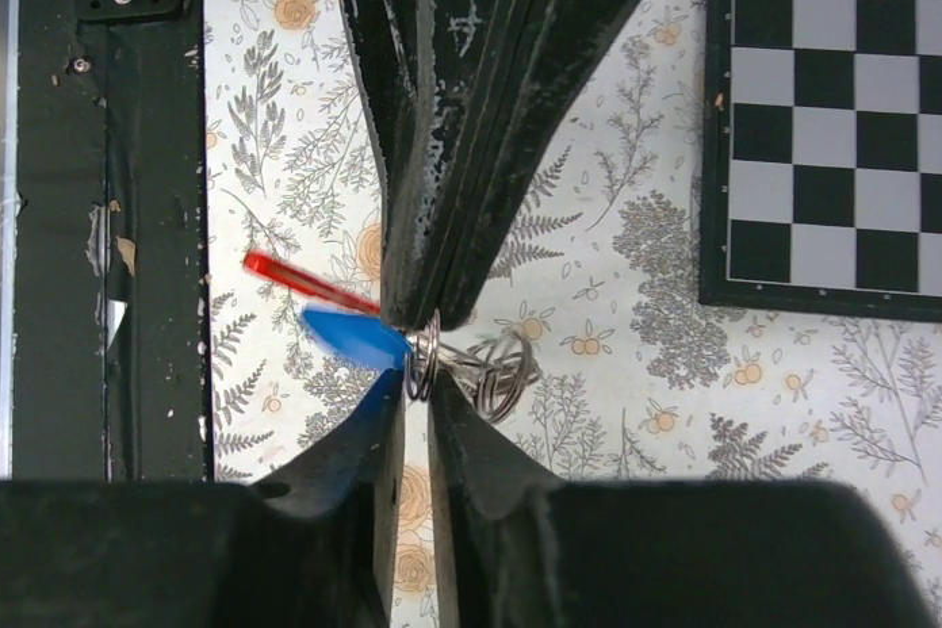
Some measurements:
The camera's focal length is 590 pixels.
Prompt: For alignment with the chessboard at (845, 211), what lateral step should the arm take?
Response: right: 24.6cm

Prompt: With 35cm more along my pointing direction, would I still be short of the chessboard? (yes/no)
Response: no

